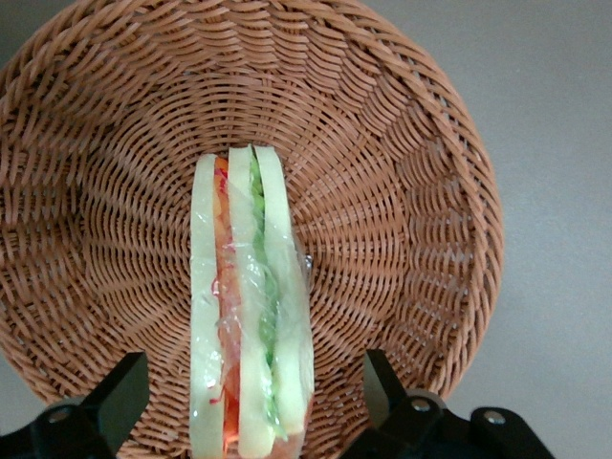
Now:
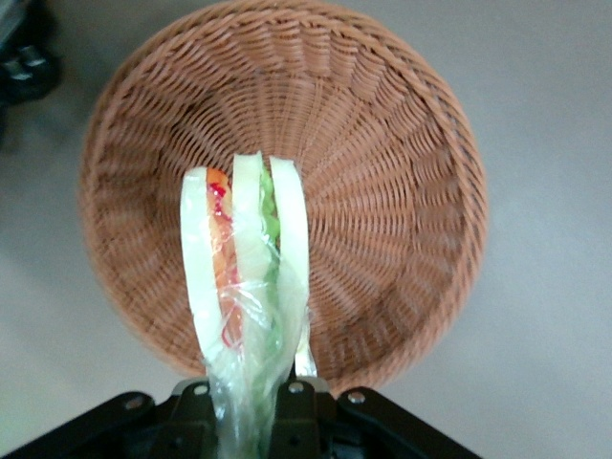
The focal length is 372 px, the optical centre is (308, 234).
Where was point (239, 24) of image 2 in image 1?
[146, 8]
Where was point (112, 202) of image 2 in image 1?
[19, 260]
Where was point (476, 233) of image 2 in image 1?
[490, 241]
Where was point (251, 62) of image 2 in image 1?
[177, 60]
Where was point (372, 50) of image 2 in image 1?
[326, 22]
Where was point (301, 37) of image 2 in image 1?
[233, 18]
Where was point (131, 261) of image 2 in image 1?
[58, 331]
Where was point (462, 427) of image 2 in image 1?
out of view
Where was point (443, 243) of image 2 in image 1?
[446, 256]
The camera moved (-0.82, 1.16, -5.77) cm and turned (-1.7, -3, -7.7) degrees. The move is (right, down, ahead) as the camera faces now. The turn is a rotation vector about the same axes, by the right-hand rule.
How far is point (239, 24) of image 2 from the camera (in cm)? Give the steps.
In image 1: (146, 8)
Lens distortion: small
With the camera's turn undone = (146, 8) rotated by (1.7, 3, 7.7) degrees = (198, -21)
Parallax in y = -21 - 24 = -45 px
Pixels from centre = -21 - 234 = -255 px
Depth = (focal length * move down - pixels from centre * move ahead) / parallax = (372 * 1.16 - (-255) * (-5.77)) / (-45) = (431.52 - 1471.35) / (-45) = -1039.83 / (-45) = 23.1 cm
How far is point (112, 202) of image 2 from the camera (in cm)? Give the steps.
In image 1: (19, 260)
Lens distortion: small
With the camera's turn undone = (19, 260) rotated by (1.7, 3, 7.7) degrees = (49, 212)
Parallax in x = 49 - 112 = -63 px
Pixels from centre = 49 - 308 = -259 px
Depth = (focal length * move right - pixels from centre * move ahead) / parallax = (372 * (-0.82) - (-259) * (-5.77)) / (-63) = (-305.04 - 1494.43) / (-63) = -1799.47 / (-63) = 28.6 cm
